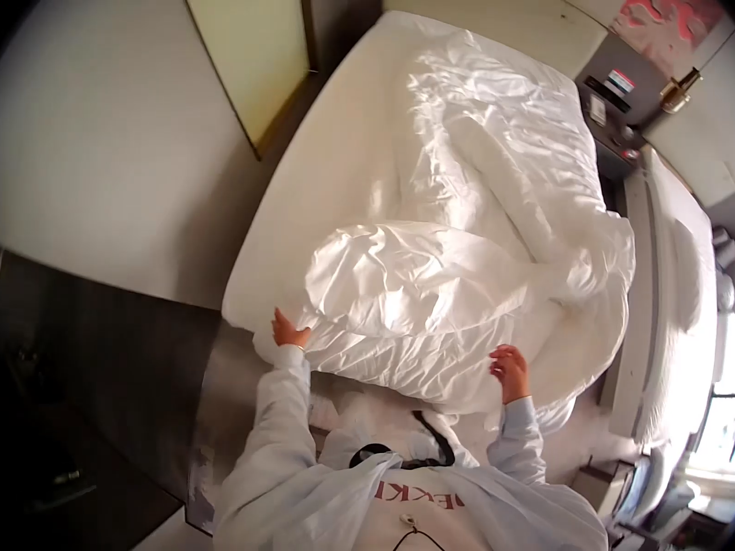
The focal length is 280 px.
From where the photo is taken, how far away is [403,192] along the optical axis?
2.612ft

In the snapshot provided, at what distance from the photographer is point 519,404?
1.317 ft

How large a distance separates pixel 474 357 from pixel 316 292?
1.547ft

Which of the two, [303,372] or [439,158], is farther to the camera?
[439,158]

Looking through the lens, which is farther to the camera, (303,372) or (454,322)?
(454,322)

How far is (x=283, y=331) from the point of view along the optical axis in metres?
0.635

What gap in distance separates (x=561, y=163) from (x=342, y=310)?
3.390 ft

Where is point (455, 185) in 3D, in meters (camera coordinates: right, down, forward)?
(0.254, -0.262, 0.763)

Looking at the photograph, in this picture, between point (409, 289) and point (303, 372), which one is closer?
point (303, 372)

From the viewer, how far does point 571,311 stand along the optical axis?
0.696 metres

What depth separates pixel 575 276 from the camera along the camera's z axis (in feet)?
2.173

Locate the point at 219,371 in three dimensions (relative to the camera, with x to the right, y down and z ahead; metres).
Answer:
(-0.749, 0.487, 1.219)

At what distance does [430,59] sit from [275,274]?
108.4cm

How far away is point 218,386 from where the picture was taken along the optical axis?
3.991 feet

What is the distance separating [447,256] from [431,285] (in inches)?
3.58

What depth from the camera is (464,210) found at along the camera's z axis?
0.765m

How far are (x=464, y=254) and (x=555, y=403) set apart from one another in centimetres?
54.1

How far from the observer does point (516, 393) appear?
0.427 metres

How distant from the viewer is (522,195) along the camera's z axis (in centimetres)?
81.7

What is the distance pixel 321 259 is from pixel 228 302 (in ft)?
1.251

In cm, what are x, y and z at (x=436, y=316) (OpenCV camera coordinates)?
(17.8, 10.7, 70.8)
